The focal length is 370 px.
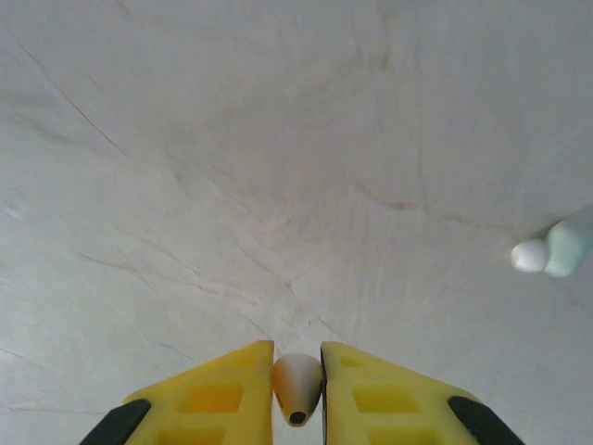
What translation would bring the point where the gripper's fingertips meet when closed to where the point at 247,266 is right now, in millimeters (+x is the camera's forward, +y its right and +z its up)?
(61, -20, 17)

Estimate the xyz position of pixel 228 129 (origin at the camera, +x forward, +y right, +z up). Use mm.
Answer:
(141, -25, 36)

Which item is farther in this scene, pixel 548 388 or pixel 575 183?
pixel 548 388

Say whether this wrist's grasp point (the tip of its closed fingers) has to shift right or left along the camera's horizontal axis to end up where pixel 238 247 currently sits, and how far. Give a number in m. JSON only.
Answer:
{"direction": "left", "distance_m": 0.024}

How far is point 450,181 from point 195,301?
117 mm

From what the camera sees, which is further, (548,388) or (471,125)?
(548,388)

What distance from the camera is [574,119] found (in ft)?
0.443

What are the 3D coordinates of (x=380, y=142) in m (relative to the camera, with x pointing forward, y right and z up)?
(0.140, 0.034, 0.031)

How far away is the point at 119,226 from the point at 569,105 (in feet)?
0.596

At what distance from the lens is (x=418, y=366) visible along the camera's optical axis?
16.3 centimetres

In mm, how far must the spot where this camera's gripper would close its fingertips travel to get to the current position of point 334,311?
67

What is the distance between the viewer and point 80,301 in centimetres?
16.1

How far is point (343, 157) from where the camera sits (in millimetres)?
142

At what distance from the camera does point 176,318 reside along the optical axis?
0.530ft

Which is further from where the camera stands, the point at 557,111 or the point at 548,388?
the point at 548,388

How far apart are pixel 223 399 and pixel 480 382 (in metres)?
0.141

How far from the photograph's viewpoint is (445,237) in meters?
0.148

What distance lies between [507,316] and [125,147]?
174 mm

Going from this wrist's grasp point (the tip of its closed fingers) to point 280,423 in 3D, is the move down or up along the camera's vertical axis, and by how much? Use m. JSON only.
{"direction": "down", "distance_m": 0.060}

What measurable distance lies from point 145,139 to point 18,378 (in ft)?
0.437

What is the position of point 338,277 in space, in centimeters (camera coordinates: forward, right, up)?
(15.4, 2.0, -2.3)

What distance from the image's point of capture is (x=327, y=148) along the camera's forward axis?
0.141 metres

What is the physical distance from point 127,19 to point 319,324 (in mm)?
142

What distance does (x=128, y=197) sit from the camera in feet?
0.488

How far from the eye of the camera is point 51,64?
0.137 m
